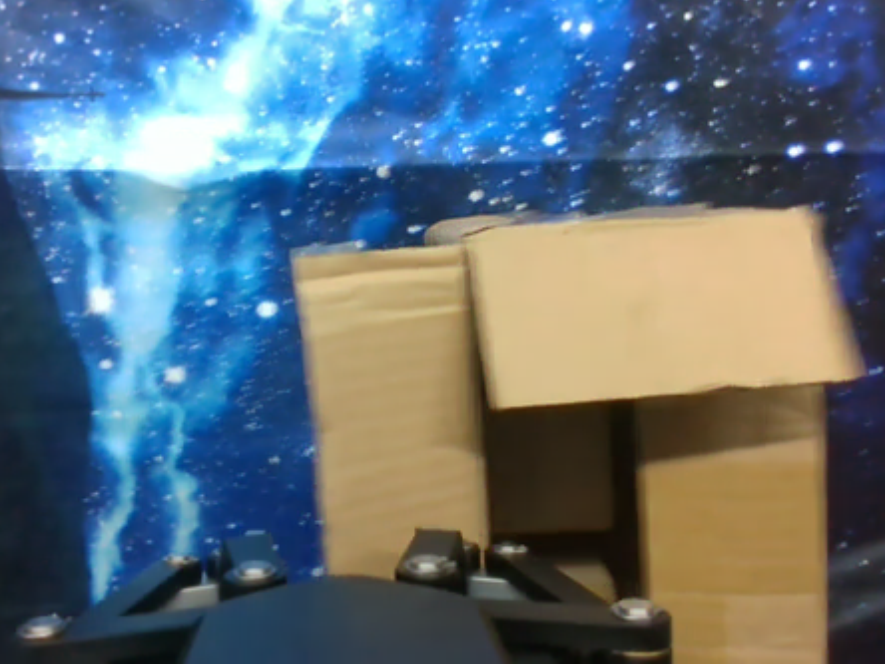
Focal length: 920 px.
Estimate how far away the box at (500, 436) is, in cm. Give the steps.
Real span ≈ 16.1 cm
Opposite edges: (317, 436), (822, 436)
Apparent span = 822 − 317 = 505 px
Depth = focal length × real span / apparent span = 920 × 16.1 / 505 = 29.3 cm
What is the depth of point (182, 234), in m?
0.421
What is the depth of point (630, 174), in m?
0.423
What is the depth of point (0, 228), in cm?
41.9
